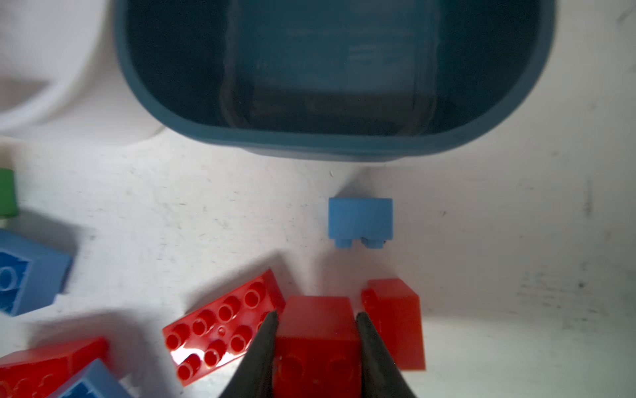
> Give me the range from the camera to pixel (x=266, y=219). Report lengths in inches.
5.7 in
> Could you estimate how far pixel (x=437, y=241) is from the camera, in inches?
5.3 in
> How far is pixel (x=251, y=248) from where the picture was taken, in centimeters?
14.3 cm
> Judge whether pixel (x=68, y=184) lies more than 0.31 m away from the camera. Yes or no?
no
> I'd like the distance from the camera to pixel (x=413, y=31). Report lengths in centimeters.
14.2 cm
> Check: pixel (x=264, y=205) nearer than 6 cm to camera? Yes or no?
no
